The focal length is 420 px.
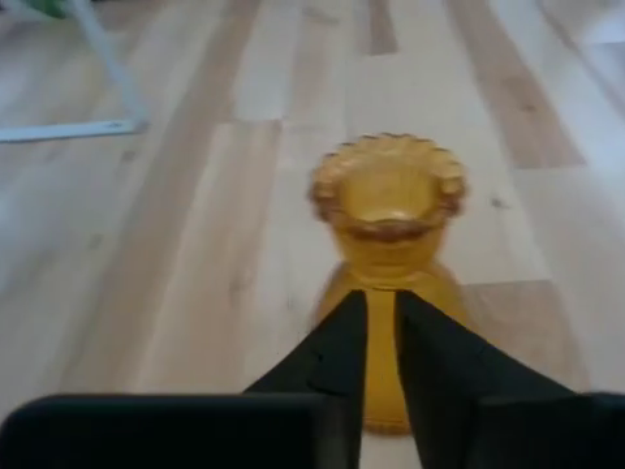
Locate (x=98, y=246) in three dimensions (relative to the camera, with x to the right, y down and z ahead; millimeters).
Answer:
(-125, 7, 256)

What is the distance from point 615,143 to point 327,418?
0.290m

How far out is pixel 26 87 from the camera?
430 mm

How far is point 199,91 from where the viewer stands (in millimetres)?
372

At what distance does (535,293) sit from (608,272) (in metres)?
0.038

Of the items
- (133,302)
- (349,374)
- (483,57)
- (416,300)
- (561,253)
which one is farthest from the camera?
(483,57)

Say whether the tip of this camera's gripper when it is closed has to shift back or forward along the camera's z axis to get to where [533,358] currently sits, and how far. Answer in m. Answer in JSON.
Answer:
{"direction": "forward", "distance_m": 0.058}

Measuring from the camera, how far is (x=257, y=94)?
0.356 meters

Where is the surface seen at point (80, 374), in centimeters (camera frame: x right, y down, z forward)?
(-10.5, 6.4, 19.8)

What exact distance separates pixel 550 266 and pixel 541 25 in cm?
28.7

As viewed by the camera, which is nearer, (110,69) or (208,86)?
(110,69)

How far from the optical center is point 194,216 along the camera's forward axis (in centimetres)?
26.0

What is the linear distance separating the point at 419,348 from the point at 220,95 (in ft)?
1.085

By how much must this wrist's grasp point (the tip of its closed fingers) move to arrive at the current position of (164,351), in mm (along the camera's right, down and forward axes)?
(-86, 34, 91)

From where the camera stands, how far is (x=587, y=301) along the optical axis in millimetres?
180

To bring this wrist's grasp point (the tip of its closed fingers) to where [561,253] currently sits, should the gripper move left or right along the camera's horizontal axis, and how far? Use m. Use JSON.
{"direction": "right", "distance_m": 0.105}

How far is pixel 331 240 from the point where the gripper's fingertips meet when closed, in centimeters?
12.3

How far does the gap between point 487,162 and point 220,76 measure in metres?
0.253

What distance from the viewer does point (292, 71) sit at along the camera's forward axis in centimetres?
37.6

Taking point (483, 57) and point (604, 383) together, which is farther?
point (483, 57)

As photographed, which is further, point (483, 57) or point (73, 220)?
point (483, 57)

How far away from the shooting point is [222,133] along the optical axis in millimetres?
322

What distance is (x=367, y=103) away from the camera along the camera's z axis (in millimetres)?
320

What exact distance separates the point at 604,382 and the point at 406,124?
0.658 feet

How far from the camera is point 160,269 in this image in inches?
9.28

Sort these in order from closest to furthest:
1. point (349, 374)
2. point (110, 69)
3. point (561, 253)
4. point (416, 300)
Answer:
point (349, 374) < point (416, 300) < point (561, 253) < point (110, 69)

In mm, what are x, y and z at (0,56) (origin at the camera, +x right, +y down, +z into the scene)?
(-348, -199, 499)
